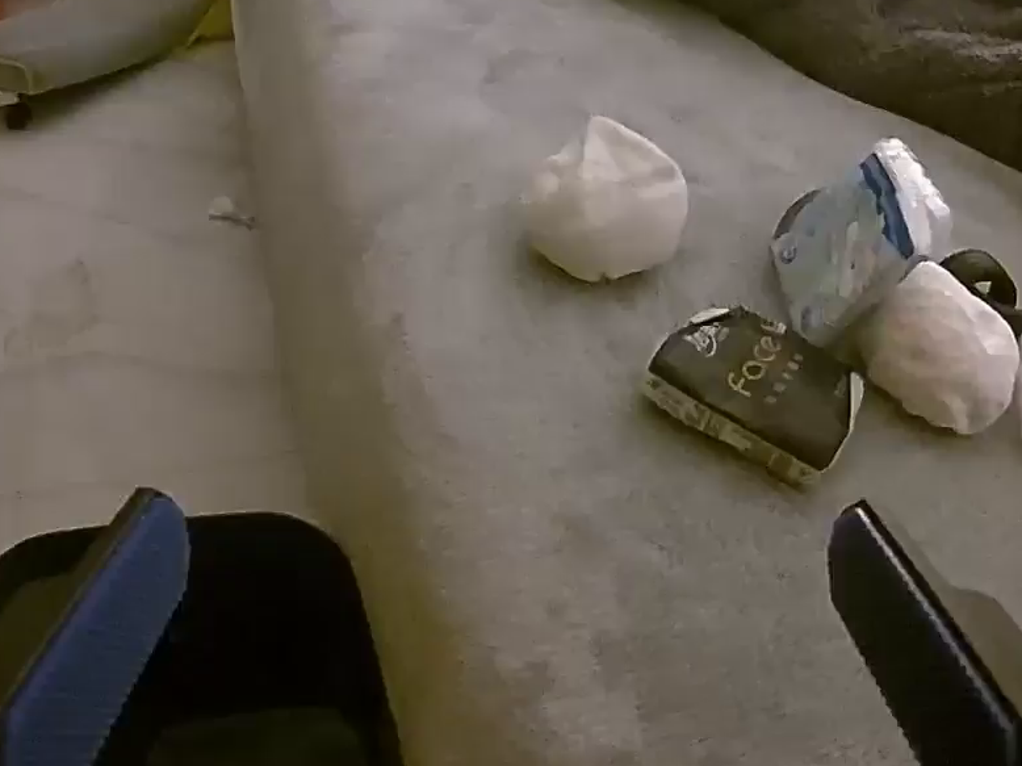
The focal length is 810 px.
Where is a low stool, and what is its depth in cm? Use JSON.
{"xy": [76, 41], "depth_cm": 119.2}
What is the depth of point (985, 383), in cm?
26.3
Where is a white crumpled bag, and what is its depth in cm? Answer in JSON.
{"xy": [608, 218], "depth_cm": 31.6}
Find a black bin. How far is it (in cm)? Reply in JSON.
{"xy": [234, 718], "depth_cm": 51.7}
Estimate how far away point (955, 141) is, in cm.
45.9
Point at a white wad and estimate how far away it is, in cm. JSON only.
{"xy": [943, 363], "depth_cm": 26.6}
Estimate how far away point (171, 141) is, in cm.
116.1
